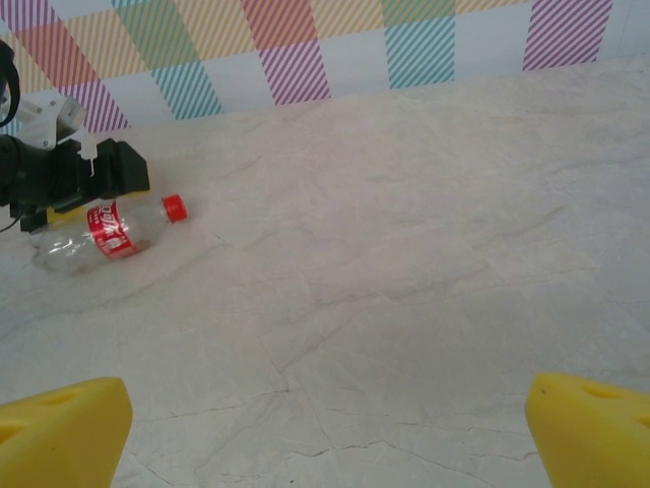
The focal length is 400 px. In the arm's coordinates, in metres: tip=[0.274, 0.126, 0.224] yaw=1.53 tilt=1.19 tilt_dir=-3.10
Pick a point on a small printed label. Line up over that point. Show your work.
Small printed label: pixel (114, 243)
Going straight down, the gripper lands: below the picture
Error right in the picture ≈ -0.261 m
Error up in the picture ≈ 0.243 m
Picture right, in the arm's axes = (cos(yaw), sin(yaw)) = (cos(1.53), sin(1.53)) = (0.041, 0.999)
Picture up, in the arm's axes = (-sin(yaw), cos(yaw)) = (-0.999, 0.041)
Move = error right × picture right + error up × picture up = -0.261 × (0.041, 0.999) + 0.243 × (-0.999, 0.041) = (-0.253, -0.251) m
Goal = tip + move = (0.274, 0.126) + (-0.253, -0.251) = (0.021, -0.125) m
Length of the move = √((-0.253)² + (-0.251)²) = 0.356 m
Lined up already (within 0.02 m)? 0.356 ≥ 0.02, so no
